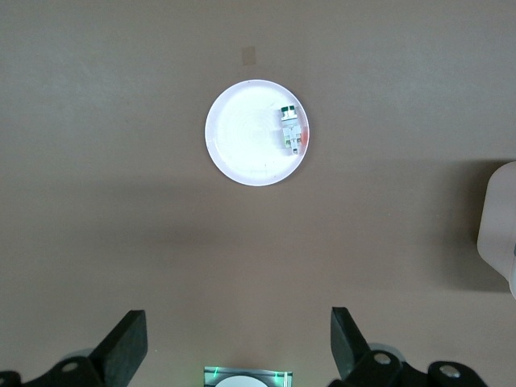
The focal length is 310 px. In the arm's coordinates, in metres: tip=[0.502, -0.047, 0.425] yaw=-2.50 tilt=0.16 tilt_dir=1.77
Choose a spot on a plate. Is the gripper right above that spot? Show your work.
Plate: at (246, 147)
Going straight down, the gripper lands at: (270, 176)
Offset right in the image ≈ -0.044 m
Offset up in the image ≈ 0.054 m
Image right, in the arm's axes = (cos(yaw), sin(yaw)) = (cos(-2.50), sin(-2.50)) = (-0.801, -0.598)
Image up, in the arm's axes = (-sin(yaw), cos(yaw)) = (0.598, -0.801)
Move = offset right × image right + offset up × image up = -0.044 × (-0.801, -0.598) + 0.054 × (0.598, -0.801) = (0.068, -0.017) m
Target = tip + move = (0.502, -0.047) + (0.068, -0.017) = (0.570, -0.064) m
Distance to move = √(0.068² + (-0.017)²) = 0.070 m
Lined up (within 0.02 m)? 0.070 ≥ 0.02, so no
